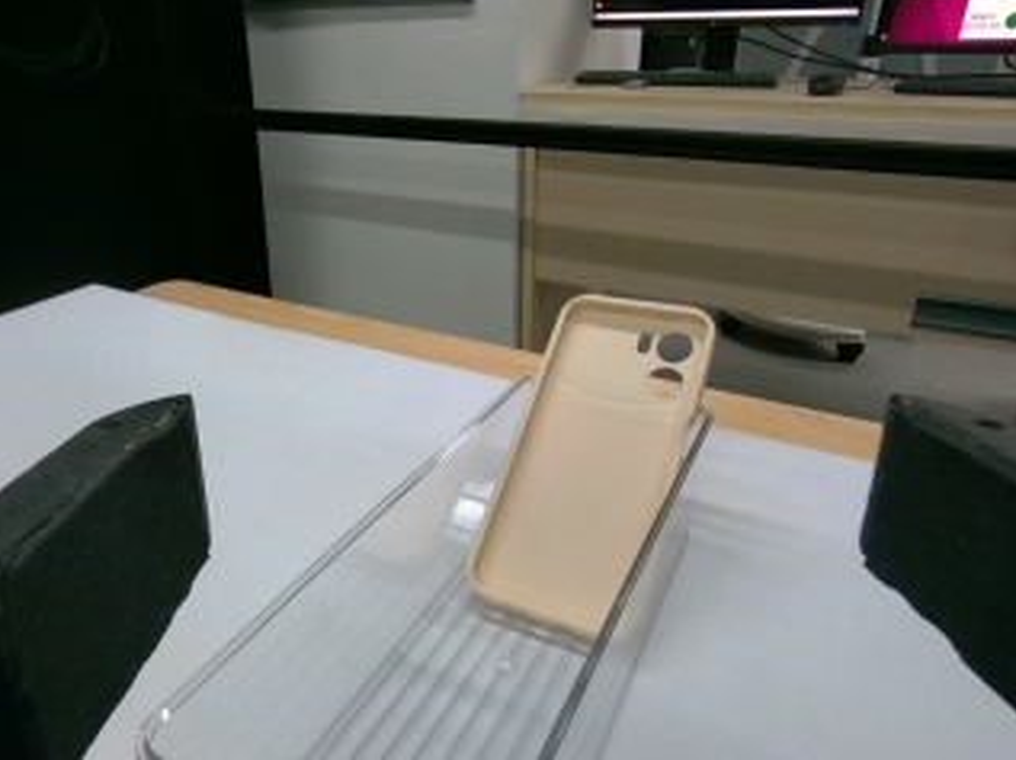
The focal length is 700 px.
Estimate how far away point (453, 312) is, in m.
1.791
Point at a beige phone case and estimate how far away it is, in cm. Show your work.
Location: (588, 479)
Endpoints: (537, 616), (651, 303)
Span in pixels = sqrt((651 - 537)^2 + (616 - 303)^2) = 333 px
Real span ≈ 16.8 cm
Depth = focal length * real span / span in pixels = 700 * 16.8 / 333 = 35.3 cm
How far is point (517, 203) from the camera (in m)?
1.581
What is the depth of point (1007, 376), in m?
1.865
